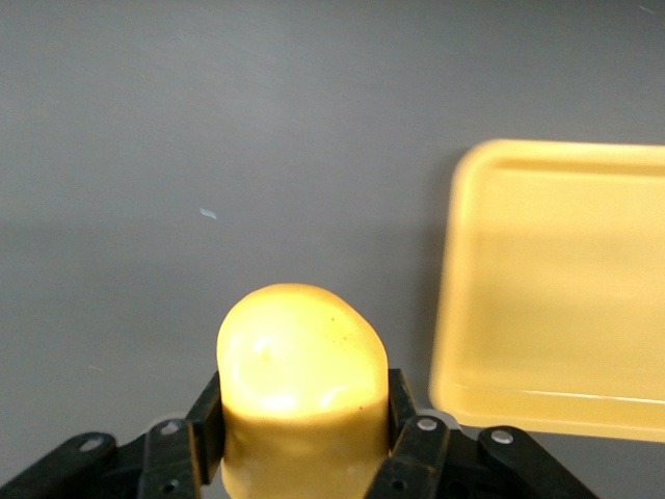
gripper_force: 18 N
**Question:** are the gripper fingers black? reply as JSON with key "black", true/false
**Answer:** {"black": true}

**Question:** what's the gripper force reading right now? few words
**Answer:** 18 N

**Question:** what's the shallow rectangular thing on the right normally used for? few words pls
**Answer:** Holding or carrying items

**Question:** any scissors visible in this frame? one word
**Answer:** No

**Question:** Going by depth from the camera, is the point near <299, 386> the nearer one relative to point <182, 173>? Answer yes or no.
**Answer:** Yes.

